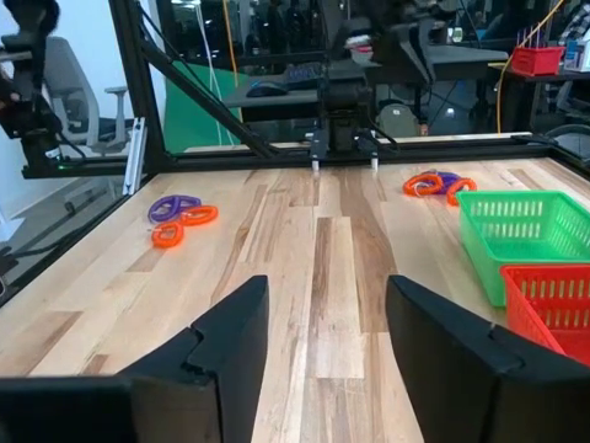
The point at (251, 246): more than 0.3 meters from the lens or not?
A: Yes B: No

A

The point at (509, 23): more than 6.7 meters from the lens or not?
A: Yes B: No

B

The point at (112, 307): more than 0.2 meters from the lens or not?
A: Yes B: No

A

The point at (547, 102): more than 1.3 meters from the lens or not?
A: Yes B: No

A

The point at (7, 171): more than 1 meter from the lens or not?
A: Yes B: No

A

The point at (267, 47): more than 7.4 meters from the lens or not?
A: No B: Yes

A

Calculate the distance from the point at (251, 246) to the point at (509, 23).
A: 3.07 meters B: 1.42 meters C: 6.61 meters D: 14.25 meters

A

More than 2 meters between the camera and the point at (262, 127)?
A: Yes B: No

B

